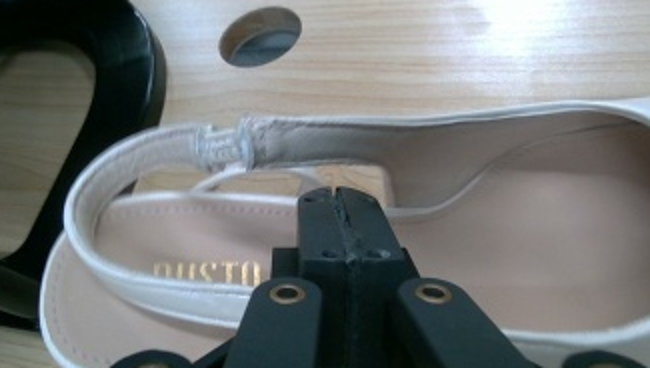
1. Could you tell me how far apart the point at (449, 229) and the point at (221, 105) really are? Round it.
5 in
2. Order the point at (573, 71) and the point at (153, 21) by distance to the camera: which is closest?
The point at (573, 71)
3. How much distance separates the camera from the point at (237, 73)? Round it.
9 in
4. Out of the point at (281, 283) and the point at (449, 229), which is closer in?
The point at (281, 283)
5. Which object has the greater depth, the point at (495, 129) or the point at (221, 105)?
The point at (221, 105)
